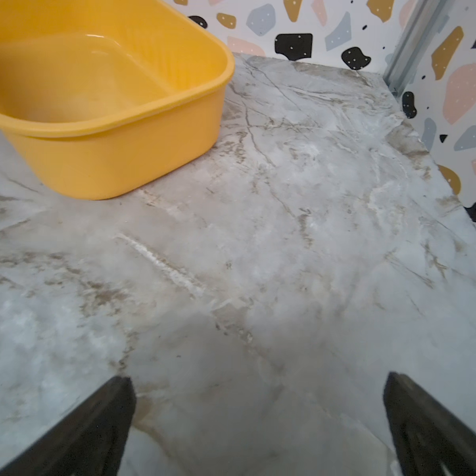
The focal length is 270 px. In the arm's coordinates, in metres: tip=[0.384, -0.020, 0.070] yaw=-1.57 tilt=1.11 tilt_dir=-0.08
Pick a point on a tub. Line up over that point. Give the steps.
Tub: pixel (98, 81)
Going straight down, the gripper lands at: (246, 407)
Error right in the image ~ -0.160 m
Error up in the image ~ 0.257 m
Image right, in the arm's axes = (cos(yaw), sin(yaw)) = (cos(-1.57), sin(-1.57)) = (0.001, -1.000)
Image up, in the arm's axes = (-sin(yaw), cos(yaw)) = (1.000, 0.001)
Move = error right * image right + error up * image up = -0.160 * (0.001, -1.000) + 0.257 * (1.000, 0.001) = (0.257, 0.160) m
New position = tip + move = (0.384, -0.020) + (0.257, 0.160) = (0.641, 0.140) m
Distance to move = sqrt(0.257**2 + 0.160**2) = 0.303 m
Lined up to begin with (within 0.02 m)? 0.303 >= 0.02, so no
